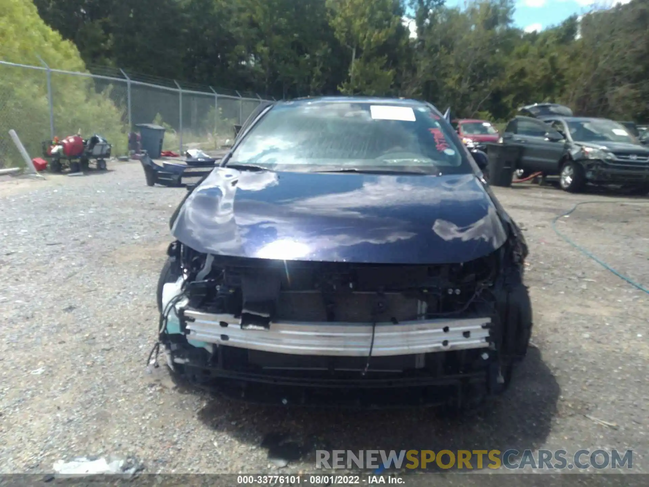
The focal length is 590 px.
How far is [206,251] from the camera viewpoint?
2.84m

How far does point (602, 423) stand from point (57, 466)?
2.79m

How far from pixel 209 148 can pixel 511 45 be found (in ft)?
119

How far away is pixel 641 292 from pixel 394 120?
297 cm

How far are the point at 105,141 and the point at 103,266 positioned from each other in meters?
9.13

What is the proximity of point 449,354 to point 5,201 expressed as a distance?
328 inches

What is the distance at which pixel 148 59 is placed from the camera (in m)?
34.2

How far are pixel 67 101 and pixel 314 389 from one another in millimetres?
14521

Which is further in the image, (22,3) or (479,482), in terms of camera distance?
(22,3)

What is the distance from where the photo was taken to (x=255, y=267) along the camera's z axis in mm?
2779

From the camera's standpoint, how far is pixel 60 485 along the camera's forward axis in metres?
2.62

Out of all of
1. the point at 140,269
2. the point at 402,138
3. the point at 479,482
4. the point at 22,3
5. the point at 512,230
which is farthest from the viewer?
the point at 22,3

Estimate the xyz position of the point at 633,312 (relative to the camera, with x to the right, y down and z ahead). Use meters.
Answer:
(2.60, 0.58, 4.99)

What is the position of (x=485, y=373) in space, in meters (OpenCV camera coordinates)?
(0.78, 0.63, 2.86)

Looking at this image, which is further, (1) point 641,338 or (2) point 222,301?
(1) point 641,338

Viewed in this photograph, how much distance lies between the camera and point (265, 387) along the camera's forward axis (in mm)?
2891

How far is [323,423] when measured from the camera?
317cm

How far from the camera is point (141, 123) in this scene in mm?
18719

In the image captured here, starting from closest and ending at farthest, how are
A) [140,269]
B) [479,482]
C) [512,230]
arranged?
[479,482]
[512,230]
[140,269]

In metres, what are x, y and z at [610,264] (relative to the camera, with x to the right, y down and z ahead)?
(3.15, 0.23, 6.55)

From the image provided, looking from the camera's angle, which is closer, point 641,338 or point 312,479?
point 312,479

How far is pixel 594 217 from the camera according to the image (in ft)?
32.4

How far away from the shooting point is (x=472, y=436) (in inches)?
122
